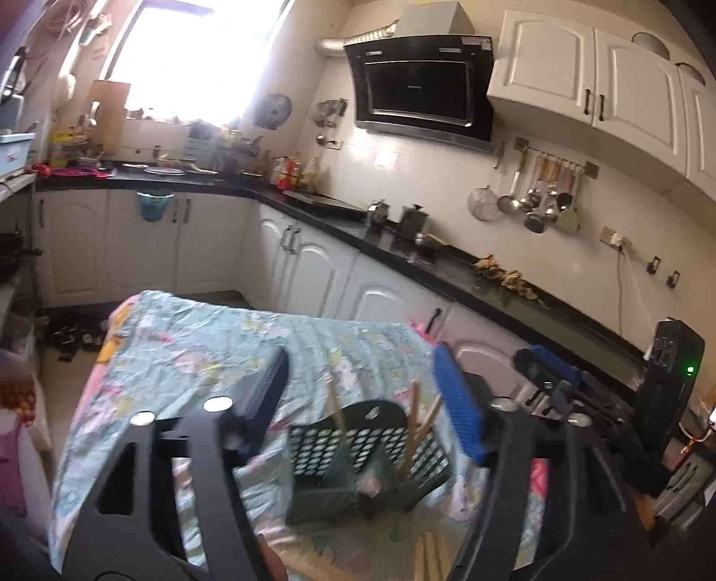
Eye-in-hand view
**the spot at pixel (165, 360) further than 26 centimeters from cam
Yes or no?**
Yes

